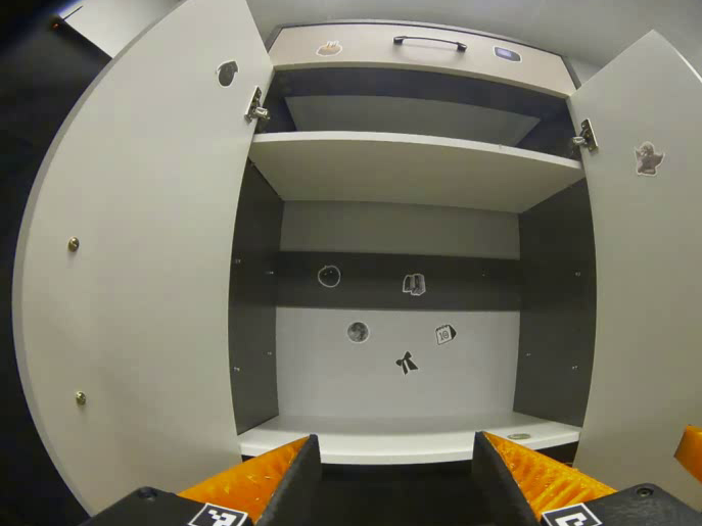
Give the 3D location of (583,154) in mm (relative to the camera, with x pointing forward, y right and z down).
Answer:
(366, 327, -195)

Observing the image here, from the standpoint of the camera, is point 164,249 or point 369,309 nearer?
point 164,249

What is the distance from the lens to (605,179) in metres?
0.326

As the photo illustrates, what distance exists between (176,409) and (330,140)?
0.394m

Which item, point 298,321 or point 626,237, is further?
point 298,321

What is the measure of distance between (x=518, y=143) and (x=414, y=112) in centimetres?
23.7

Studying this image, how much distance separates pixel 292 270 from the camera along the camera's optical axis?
2.078 feet

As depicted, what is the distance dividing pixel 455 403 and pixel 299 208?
0.561 meters

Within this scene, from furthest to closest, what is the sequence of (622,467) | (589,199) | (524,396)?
(524,396)
(589,199)
(622,467)

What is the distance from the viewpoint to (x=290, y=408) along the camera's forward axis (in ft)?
1.949

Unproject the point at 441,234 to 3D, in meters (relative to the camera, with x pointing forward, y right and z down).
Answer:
(0.650, 0.184, -0.069)

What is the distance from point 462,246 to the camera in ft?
2.124

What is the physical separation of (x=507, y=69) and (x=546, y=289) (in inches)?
17.10

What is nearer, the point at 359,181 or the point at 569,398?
the point at 569,398

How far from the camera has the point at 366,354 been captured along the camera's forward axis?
61.2 cm

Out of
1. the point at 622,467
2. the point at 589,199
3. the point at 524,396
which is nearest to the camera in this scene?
the point at 622,467

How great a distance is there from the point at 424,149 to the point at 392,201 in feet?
0.743

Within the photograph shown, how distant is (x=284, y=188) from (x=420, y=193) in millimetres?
250

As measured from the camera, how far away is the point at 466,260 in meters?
0.643

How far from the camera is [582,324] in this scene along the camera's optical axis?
38.2cm

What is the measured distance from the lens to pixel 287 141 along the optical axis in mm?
411

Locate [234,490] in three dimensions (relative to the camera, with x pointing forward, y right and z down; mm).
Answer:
(86, -48, 90)

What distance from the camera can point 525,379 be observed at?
0.533 meters
